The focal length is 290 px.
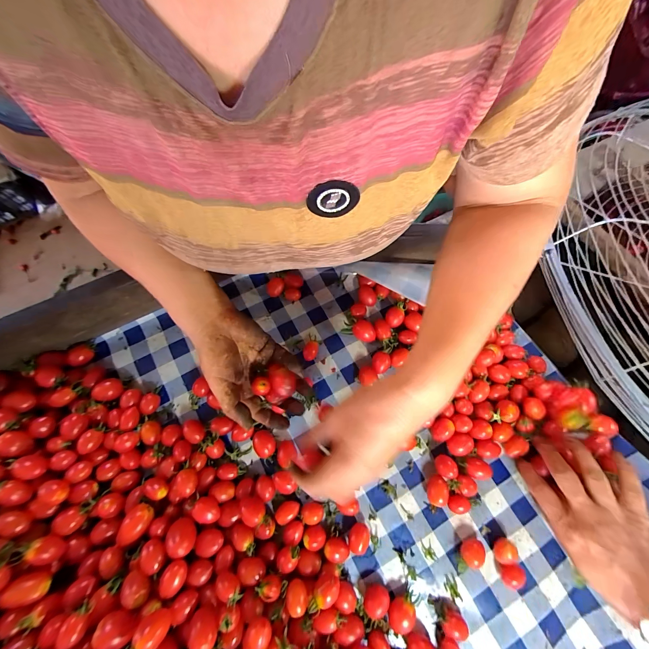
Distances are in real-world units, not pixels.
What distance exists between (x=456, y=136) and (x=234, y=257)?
189 mm

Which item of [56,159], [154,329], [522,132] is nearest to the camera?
[522,132]

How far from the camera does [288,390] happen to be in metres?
0.313

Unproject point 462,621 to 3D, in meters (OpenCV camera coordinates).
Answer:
(0.148, 0.317, 0.307)

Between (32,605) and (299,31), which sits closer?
(299,31)

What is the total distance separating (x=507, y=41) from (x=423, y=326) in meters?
0.179

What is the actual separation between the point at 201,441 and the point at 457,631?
0.349 meters

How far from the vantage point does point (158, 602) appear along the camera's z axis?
0.283 m

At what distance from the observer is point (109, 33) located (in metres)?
0.144

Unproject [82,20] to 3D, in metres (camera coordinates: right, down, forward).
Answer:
(-0.117, -0.147, 0.140)

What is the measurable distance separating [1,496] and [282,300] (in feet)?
1.220

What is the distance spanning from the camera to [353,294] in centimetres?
44.2

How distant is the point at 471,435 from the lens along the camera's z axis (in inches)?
14.32

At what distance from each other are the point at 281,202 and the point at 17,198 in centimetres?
206.1

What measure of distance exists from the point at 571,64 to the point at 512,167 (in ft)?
0.180

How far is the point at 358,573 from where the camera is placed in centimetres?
33.0

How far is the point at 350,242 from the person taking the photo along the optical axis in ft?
0.800

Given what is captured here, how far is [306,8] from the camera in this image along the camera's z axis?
13.5 centimetres

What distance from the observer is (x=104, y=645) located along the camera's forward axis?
0.254m

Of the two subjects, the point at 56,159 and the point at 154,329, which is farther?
the point at 154,329

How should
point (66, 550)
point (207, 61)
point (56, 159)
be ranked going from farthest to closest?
1. point (66, 550)
2. point (56, 159)
3. point (207, 61)

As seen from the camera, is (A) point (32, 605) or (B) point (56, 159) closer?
(B) point (56, 159)

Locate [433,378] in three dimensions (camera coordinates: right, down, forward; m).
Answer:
(0.083, 0.041, 0.219)
